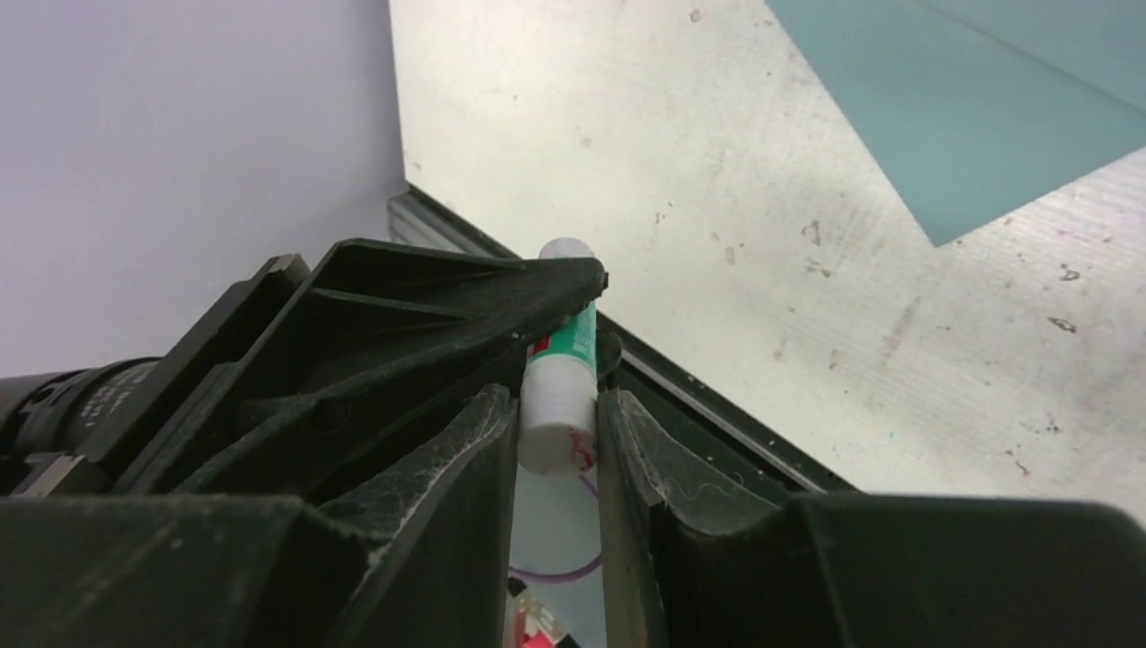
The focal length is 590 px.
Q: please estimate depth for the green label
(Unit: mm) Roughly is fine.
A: Approximately 160 millimetres.
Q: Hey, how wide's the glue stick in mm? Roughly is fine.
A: Maybe 19 millimetres.
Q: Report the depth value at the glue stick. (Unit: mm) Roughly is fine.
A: Looks like 144 millimetres.
